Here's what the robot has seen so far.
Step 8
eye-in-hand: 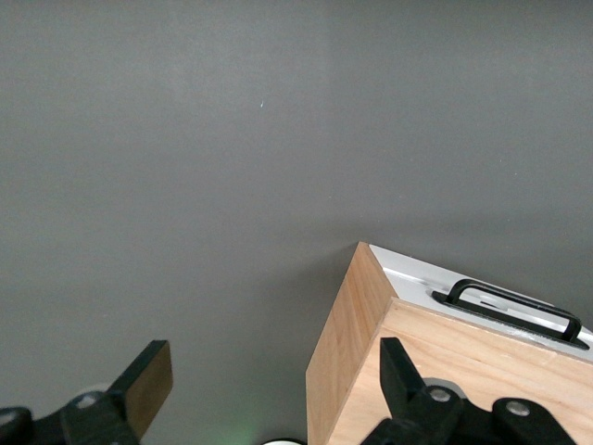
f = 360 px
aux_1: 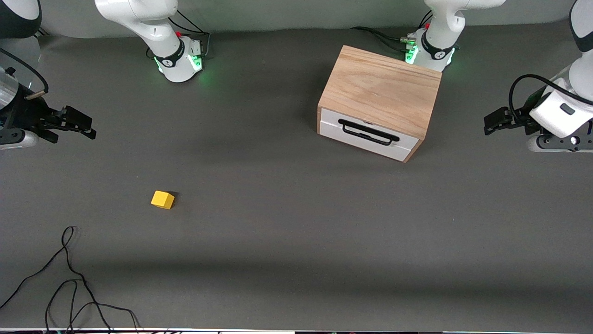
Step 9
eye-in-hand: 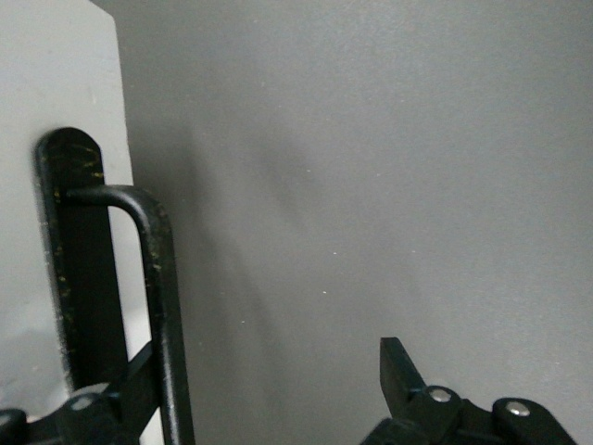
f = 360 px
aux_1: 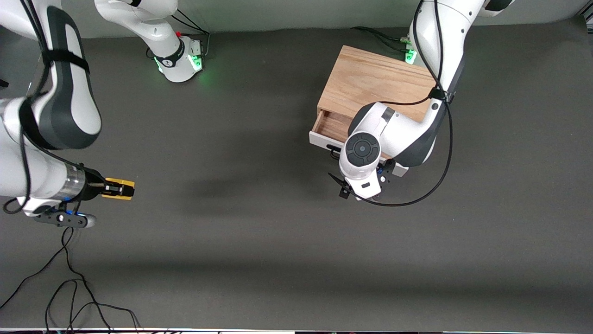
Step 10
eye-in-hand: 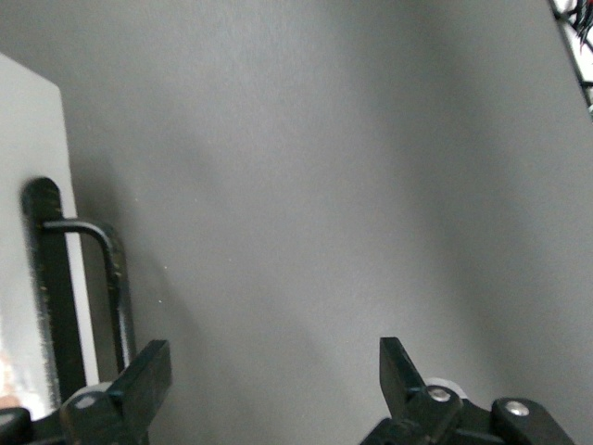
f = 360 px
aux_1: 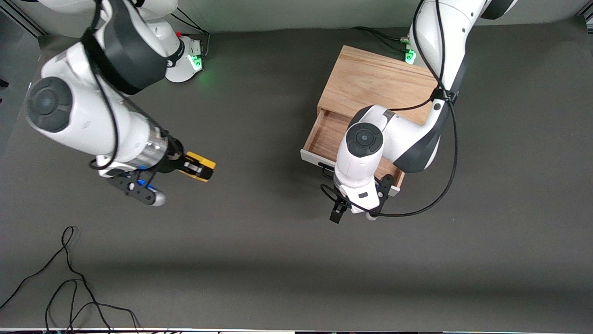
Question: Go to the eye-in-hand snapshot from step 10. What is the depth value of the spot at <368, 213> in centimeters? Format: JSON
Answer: {"estimate_cm": 34.5}

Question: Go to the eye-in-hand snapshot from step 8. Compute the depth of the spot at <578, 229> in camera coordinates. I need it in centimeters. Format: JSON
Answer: {"estimate_cm": 56.4}

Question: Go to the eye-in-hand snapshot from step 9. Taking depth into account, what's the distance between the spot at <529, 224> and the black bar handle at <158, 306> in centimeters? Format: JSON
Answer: {"estimate_cm": 24.7}

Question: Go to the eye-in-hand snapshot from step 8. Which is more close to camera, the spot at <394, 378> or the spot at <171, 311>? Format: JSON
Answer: {"estimate": "spot at <394, 378>"}

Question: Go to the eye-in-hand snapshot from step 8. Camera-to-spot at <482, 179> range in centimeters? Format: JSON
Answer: {"estimate_cm": 54.4}

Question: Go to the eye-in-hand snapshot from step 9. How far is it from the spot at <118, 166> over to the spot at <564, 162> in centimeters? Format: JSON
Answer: {"estimate_cm": 27.3}

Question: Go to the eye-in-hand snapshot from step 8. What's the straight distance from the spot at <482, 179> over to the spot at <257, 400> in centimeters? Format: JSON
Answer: {"estimate_cm": 53.6}

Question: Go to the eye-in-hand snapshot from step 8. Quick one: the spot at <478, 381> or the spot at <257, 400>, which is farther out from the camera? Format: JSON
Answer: {"estimate": "spot at <257, 400>"}

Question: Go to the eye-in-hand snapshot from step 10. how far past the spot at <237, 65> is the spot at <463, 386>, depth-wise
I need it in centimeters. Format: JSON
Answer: {"estimate_cm": 6.3}

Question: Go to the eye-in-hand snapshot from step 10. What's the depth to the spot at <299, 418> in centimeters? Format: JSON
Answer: {"estimate_cm": 36.0}

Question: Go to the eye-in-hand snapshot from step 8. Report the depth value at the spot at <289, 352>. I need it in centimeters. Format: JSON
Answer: {"estimate_cm": 62.3}

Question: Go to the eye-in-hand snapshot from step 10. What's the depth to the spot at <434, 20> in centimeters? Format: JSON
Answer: {"estimate_cm": 33.1}

